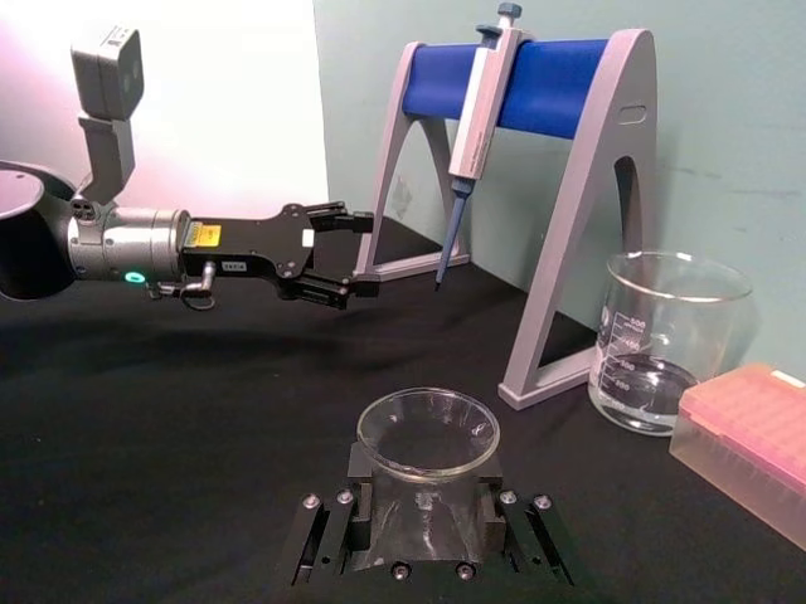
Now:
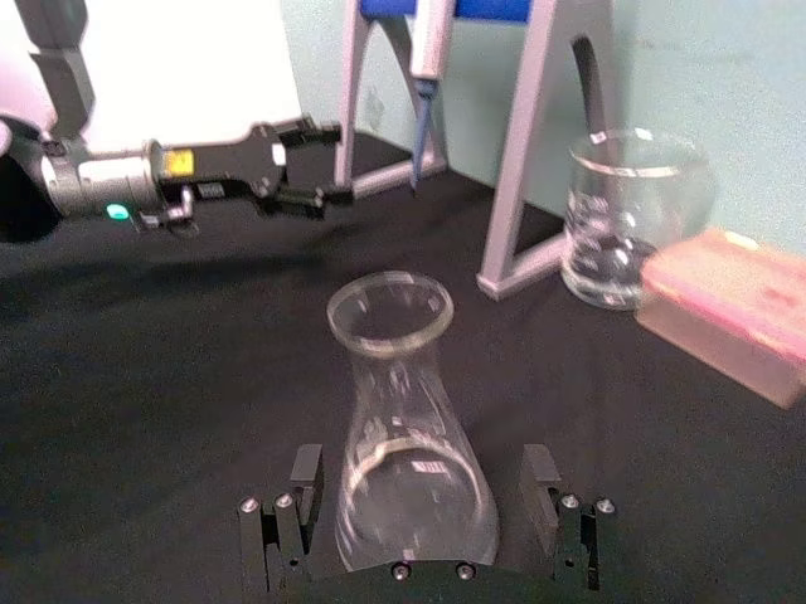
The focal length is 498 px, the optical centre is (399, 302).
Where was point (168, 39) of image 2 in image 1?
[213, 113]
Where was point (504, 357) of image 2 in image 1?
[525, 480]
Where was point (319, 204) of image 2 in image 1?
[342, 292]
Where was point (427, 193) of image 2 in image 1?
[449, 286]
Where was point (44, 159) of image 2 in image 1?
[71, 218]
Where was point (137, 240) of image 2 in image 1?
[148, 305]
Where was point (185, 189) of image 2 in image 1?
[209, 264]
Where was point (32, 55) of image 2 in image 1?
[80, 120]
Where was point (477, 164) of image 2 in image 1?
[502, 261]
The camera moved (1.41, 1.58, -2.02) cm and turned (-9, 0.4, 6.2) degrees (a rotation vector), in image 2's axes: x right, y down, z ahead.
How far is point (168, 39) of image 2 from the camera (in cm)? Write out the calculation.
In image 1: (213, 113)
Lens distortion: small
With the camera's turn undone = (213, 113) rotated by (9, -0.4, -6.2) degrees = (170, 40)
Parallax in x = 170 − 168 = 2 px, too small to triangulate
Estimated depth ≈ 91.7 cm
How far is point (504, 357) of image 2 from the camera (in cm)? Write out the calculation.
In image 1: (525, 480)
Lens distortion: small
With the camera's turn undone = (525, 480) rotated by (9, -0.4, -6.2) degrees = (530, 382)
Parallax in x = 530 − 504 = 26 px
Pixels from centre = 530 − 399 = 131 px
Depth = (focal length × move right − pixels from centre × move ahead) ÷ parallax = (498 × 1.41 − 131 × (-2.02)) ÷ 26 = (702.18 − (-264.62)) ÷ 26 = 966.8 ÷ 26 = 37.2 cm
